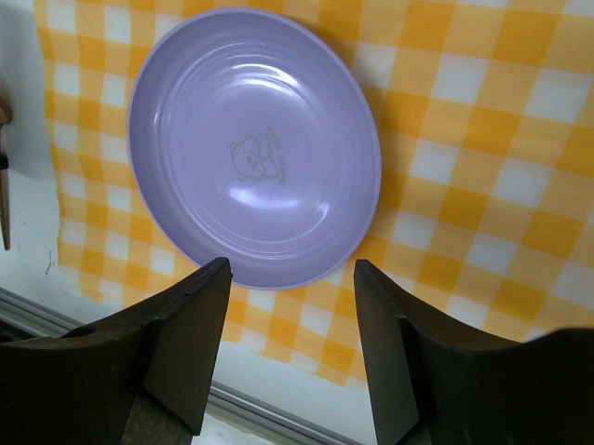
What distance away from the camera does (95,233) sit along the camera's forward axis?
0.366 m

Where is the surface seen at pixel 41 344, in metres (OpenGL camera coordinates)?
(-0.041, -0.020, -0.060)

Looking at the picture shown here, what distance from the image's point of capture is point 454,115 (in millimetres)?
220

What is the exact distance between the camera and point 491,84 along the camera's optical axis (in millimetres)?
206

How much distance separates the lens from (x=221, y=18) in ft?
0.754

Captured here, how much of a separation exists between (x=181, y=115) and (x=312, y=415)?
30.2cm

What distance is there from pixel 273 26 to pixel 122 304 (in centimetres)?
30.2

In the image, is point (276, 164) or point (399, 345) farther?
point (276, 164)

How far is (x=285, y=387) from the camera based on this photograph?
0.360 m

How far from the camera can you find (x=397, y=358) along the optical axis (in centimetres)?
7.9

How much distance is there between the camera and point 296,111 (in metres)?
0.253

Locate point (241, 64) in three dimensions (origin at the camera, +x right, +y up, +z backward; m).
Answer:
(-0.038, 0.110, -0.253)

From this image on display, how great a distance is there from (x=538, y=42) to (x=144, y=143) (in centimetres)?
27.3

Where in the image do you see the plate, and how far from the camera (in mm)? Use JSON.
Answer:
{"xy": [255, 148], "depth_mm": 275}

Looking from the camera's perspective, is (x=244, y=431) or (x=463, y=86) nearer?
(x=463, y=86)

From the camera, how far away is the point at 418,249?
10.09 inches

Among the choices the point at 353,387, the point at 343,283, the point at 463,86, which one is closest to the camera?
the point at 463,86

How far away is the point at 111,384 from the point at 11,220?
0.482 m
